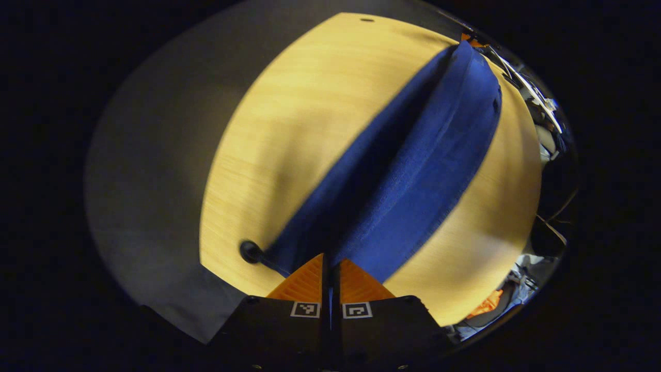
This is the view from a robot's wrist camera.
I'd like the distance from the camera to the surface at x=250, y=297. Give it in inches. Reply in plain English.
Answer: Along the camera's viewing axis, the surface at x=250, y=297 is 2.7 inches out.
Could you estimate how far the surface at x=210, y=201 is from the camera, in inches? Reply in plain English.
Answer: In camera coordinates, the surface at x=210, y=201 has a depth of 10.7 inches.
Need depth of the surface at x=346, y=282 from the camera. Give it in inches. Reply in plain English.
Answer: The surface at x=346, y=282 lies at roughly 4.0 inches from the camera.
Depth to the surface at x=453, y=248, please. Give it in inches. Reply in plain English.
Answer: The distance from the camera to the surface at x=453, y=248 is 7.6 inches.
Need to know the nearer one: the surface at x=458, y=263 or the surface at x=370, y=280. Reply in plain English.
Answer: Of the two, the surface at x=458, y=263 and the surface at x=370, y=280, the one nearest the camera is the surface at x=370, y=280.
what depth is the surface at x=301, y=294 at
Give it in inches. Reply in plain English.
Answer: The photo places the surface at x=301, y=294 at a depth of 3.3 inches.
